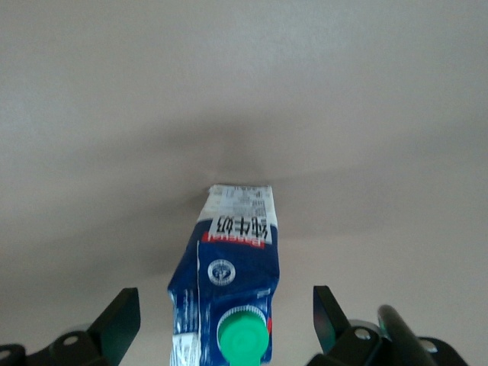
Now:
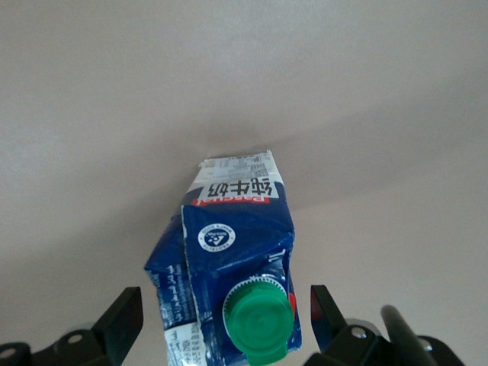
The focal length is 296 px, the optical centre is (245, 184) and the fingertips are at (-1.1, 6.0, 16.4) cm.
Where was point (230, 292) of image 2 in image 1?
[225, 316]
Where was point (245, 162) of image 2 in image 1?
[248, 195]
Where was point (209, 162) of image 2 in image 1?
[217, 188]
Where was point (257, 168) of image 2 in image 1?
[258, 204]
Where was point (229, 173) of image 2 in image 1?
[234, 206]
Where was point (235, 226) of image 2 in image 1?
[236, 265]
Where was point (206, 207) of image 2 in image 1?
[215, 244]
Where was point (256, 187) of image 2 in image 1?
[255, 228]
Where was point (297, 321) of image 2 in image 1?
[270, 342]
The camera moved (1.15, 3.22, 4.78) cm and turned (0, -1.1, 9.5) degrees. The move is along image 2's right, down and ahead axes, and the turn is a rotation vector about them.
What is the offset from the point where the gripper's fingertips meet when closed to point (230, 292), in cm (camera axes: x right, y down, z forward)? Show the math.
In image 1: (225, 316)
Lens distortion: small
With the camera's turn undone = (225, 316) rotated by (0, 1.1, -9.5) degrees = (253, 317)
Parallax in y = 317 − 292 = 25 px
Pixels from centre = 317 − 184 = 133 px
Depth = (focal length × move down − pixels from centre × move ahead) ÷ parallax = (296 × 3.22 − 133 × 4.78) ÷ 25 = (953.12 − 635.74) ÷ 25 = 317.38 ÷ 25 = 12.7 cm
Right of the camera = (x − centre x) × depth ÷ focal length = (230 − 245) × 12.7 ÷ 296 = -0.6 cm
Down from the camera = (y − centre y) × depth ÷ focal length = (292 − 184) × 12.7 ÷ 296 = 4.6 cm
From the fingertips = (right, down, depth) − fingertips = (-0.6, 4.6, 12.7) − (-1.1, 6.0, 16.4) = (0.5, -1.4, -3.7) cm
Would closing now pinch that exact spot? maybe
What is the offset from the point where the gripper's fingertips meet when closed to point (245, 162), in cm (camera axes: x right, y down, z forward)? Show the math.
In image 1: (248, 195)
Lens distortion: small
With the camera's turn undone = (248, 195) rotated by (0, 1.1, -9.5) degrees = (255, 194)
Parallax in y = 194 − 162 = 32 px
Pixels from centre = 194 − 184 = 10 px
Depth = (focal length × move down − pixels from centre × move ahead) ÷ parallax = (296 × 3.22 − 10 × 4.78) ÷ 32 = (953.12 − 47.8) ÷ 32 = 905.32 ÷ 32 = 28.3 cm
Right of the camera = (x − centre x) × depth ÷ focal length = (245 − 245) × 28.3 ÷ 296 = 0.0 cm
Down from the camera = (y − centre y) × depth ÷ focal length = (162 − 184) × 28.3 ÷ 296 = -2.1 cm
From the fingertips = (right, down, depth) − fingertips = (0.0, -2.1, 28.3) − (-1.1, 6.0, 16.4) = (1.1, -8.1, 11.9) cm
Would closing now pinch that exact spot? no
